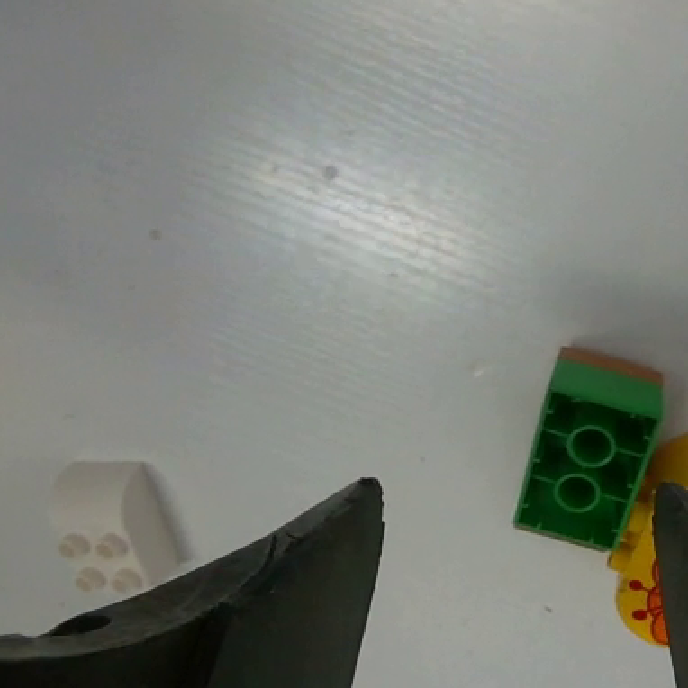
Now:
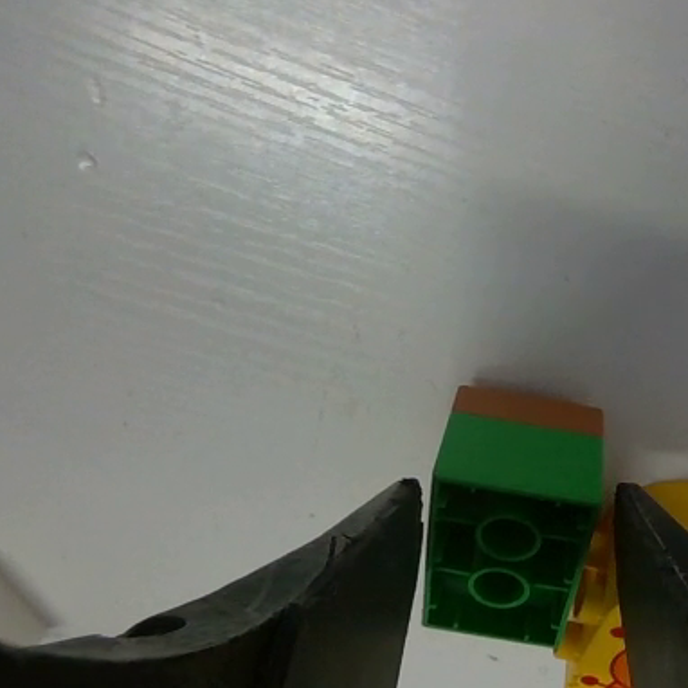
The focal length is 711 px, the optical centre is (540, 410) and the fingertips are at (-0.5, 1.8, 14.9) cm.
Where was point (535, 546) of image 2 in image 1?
[610, 455]
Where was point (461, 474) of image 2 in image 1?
[567, 389]
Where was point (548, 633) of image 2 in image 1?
[608, 536]
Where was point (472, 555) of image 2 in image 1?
[560, 463]
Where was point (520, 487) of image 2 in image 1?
[607, 403]
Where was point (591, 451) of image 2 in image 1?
[655, 395]
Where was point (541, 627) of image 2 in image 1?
[603, 531]
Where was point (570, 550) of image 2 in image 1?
[633, 463]
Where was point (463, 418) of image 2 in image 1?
[566, 363]
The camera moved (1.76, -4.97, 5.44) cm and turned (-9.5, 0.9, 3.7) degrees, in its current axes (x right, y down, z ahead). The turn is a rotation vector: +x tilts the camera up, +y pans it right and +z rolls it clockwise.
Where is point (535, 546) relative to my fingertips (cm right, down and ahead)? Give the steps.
In image 1: (610, 455)
Lens distortion: small
Without the rotation = (610, 455) rotated by (9.5, -0.9, -3.7) degrees = (598, 333)
Shift in y = 333 − 546 = -213 px
Pixels from centre = 333 − 410 = -77 px
Depth = (focal length × move down − pixels from centre × move ahead) / shift = (711 × (-4.97) − (-77) × 5.44) / (-213) = (-3533.67 − (-418.88)) / (-213) = -3114.79 / (-213) = 14.6 cm
Right of the camera = (x − centre x) × depth / focal length = (535 − 540) × 14.6 / 711 = -0.1 cm
Down from the camera = (y − centre y) × depth / focal length = (546 − 410) × 14.6 / 711 = 2.8 cm
Offset = (right, down, depth) − fingertips = (-0.1, 2.8, 14.6) − (-0.5, 1.8, 14.9) = (0.4, 1.0, -0.3) cm
Would closing now pinch that exact spot? yes
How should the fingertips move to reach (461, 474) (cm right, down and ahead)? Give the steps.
In image 1: (567, 389)
Lens distortion: small
Without the rotation = (567, 389) rotated by (9.5, -0.9, -3.7) degrees = (551, 268)
Shift in y = 268 − 474 = -206 px
Pixels from centre = 268 − 410 = -142 px
Depth = (focal length × move down − pixels from centre × move ahead) / shift = (711 × (-4.97) − (-142) × 5.44) / (-206) = (-3533.67 − (-772.48)) / (-206) = -2761.19 / (-206) = 13.4 cm
Right of the camera = (x − centre x) × depth / focal length = (461 − 540) × 13.4 / 711 = -1.5 cm
Down from the camera = (y − centre y) × depth / focal length = (474 − 410) × 13.4 / 711 = 1.2 cm
Offset = (right, down, depth) − fingertips = (-1.5, 1.2, 13.4) − (-0.5, 1.8, 14.9) = (-1.0, -0.6, -1.5) cm
Would closing now pinch that exact spot? maybe
